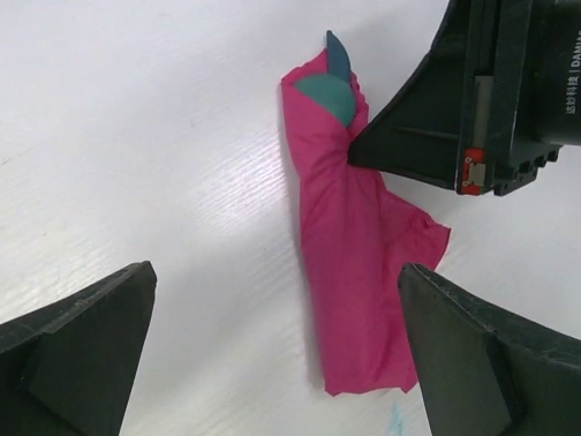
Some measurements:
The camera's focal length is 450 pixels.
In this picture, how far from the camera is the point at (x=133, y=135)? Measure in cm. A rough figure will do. about 25 cm
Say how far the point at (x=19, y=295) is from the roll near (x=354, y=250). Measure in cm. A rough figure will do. about 17 cm
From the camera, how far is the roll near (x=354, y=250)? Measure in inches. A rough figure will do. about 10 in
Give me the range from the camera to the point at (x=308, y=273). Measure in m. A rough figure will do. about 0.26 m
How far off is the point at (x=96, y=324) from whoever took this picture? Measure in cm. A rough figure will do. about 11 cm
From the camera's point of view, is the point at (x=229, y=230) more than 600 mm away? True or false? false
